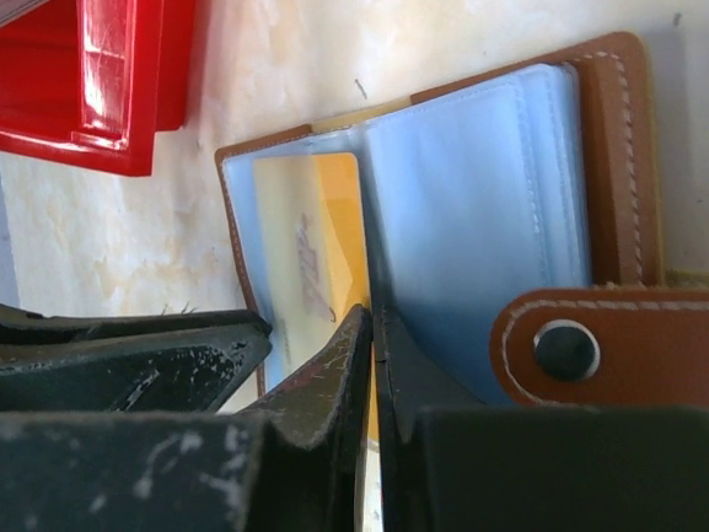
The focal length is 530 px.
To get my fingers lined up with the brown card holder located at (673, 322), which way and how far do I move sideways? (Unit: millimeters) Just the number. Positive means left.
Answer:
-52
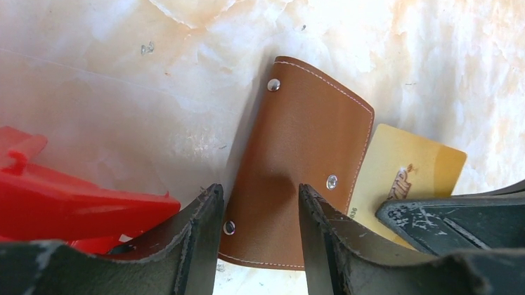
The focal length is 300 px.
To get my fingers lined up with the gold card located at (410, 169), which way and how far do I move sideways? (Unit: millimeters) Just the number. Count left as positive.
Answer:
-91
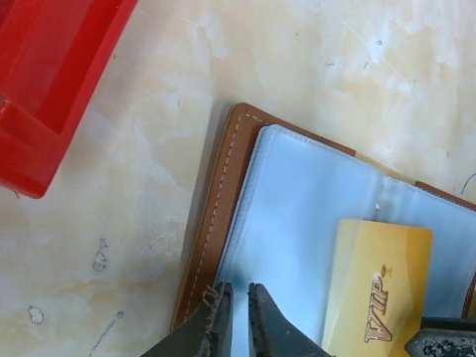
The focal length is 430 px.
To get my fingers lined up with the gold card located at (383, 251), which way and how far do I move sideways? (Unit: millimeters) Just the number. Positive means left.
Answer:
-61
